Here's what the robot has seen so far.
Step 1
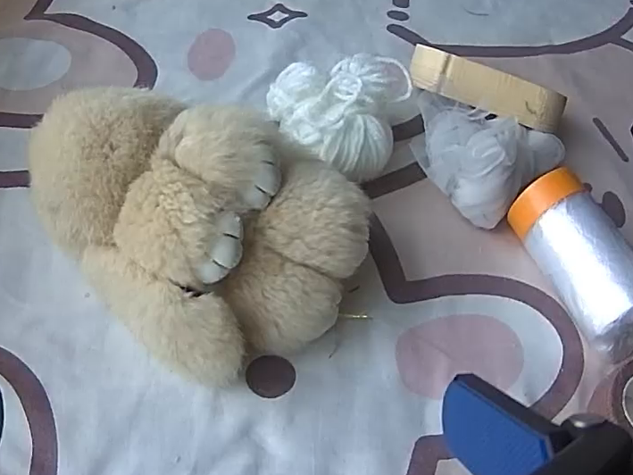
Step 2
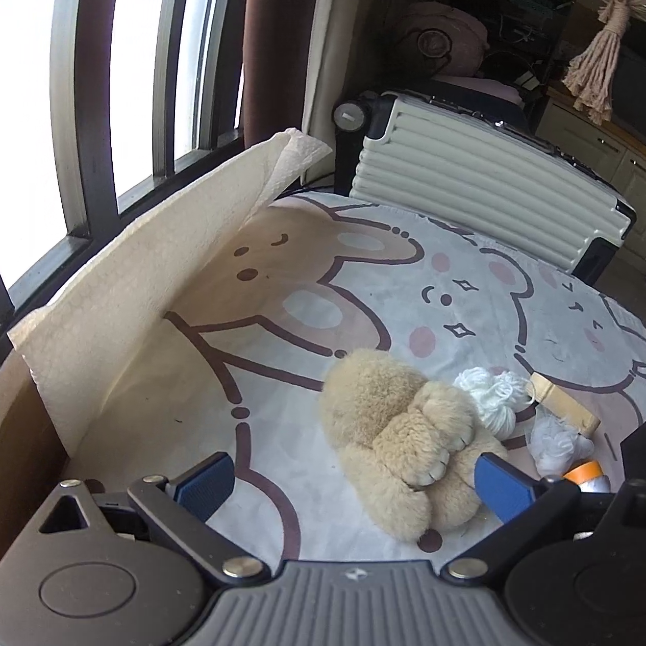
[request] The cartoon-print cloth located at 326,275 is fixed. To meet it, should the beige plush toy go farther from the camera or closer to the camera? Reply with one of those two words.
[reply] farther
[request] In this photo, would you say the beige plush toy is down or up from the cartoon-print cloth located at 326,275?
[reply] down
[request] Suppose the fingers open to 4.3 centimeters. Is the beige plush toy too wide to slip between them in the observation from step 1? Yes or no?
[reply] yes
